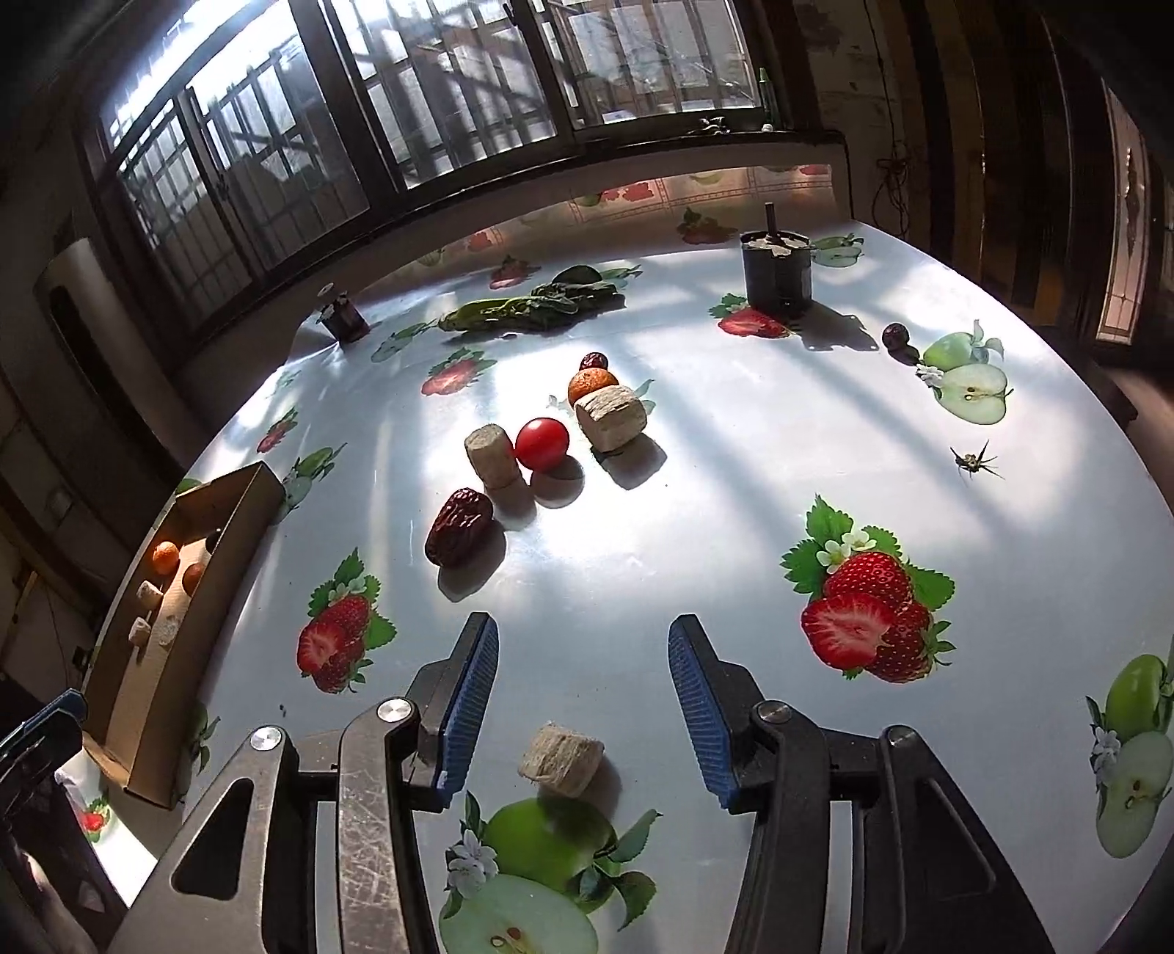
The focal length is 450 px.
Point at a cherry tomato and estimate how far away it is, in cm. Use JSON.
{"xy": [541, 442], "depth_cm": 24.6}
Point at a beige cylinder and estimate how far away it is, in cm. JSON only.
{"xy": [494, 457], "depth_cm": 24.6}
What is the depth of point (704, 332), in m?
0.324
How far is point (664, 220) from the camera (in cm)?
51.1
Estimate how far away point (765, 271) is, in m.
0.298
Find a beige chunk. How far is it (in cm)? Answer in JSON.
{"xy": [562, 749], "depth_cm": 13.5}
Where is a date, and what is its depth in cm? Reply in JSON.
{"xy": [459, 527], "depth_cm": 22.1}
